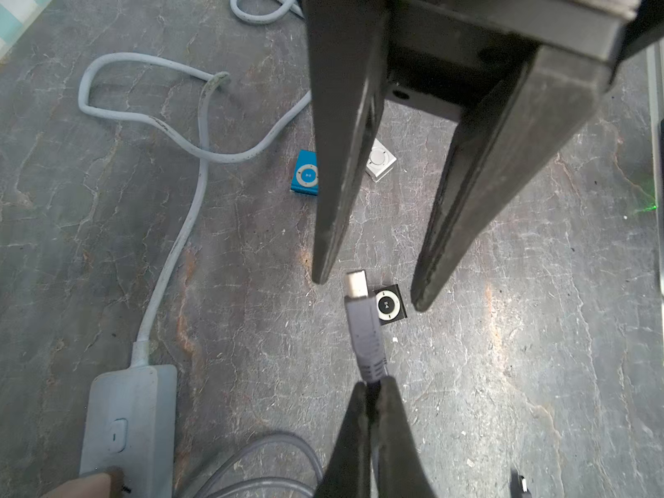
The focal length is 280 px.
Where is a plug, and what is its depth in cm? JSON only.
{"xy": [364, 318], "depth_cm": 9.0}
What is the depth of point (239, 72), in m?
0.307
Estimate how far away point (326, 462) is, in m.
0.209
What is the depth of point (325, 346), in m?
0.232
